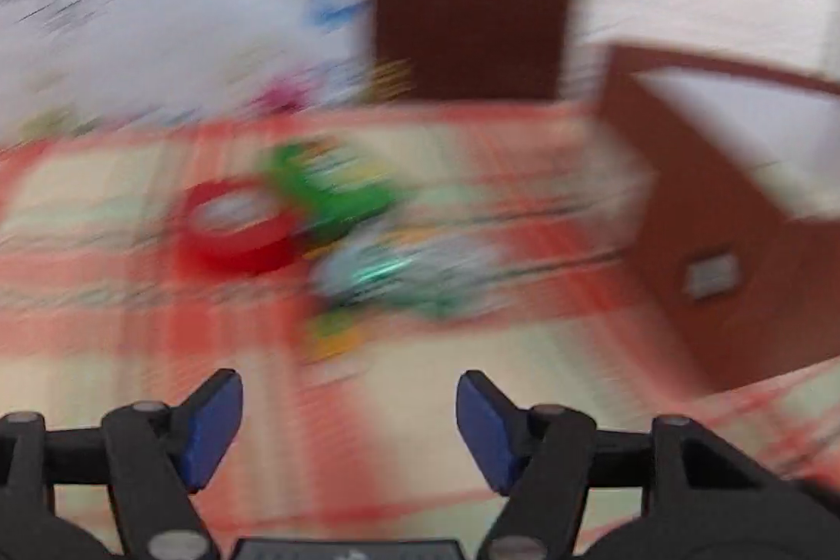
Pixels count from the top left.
**Question:** Work out how far the red tape roll is from the camera's viewpoint. [cm] Format: JSON
**Answer:** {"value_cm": 27.9}

**Question:** Work out how far the brown box at [791, 230] is from the camera's viewpoint. [cm] Format: JSON
**Answer:** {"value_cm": 15.4}

**Question:** Work out how far the green packet is from the camera's viewpoint. [cm] Format: JSON
**Answer:** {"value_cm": 28.2}

